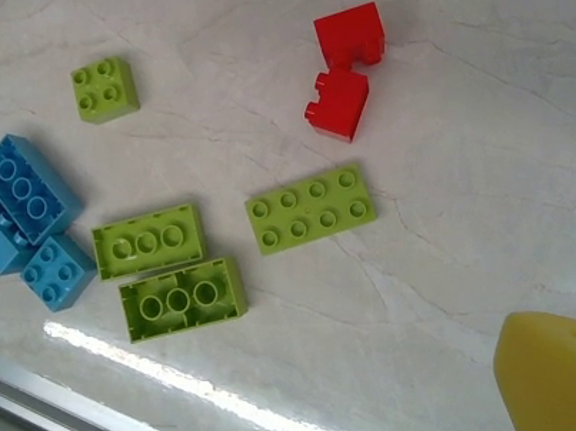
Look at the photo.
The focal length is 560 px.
[request] Does the extended centerline of the gripper come within 5 cm of the red lego located at (350, 36)?
A. No B. Yes
[reply] A
[request] How far away does the lime green brick located at (325, 204) sit from the point where this was shot?
A. 17 cm B. 29 cm
[reply] B
[request] How far would the fingers have to move in a straight line to touch the small lime brick located at (103, 83)?
A. 48 cm B. 26 cm
[reply] B
[request] am i left of the lime green brick located at (325, 204)
A. Yes B. No
[reply] A
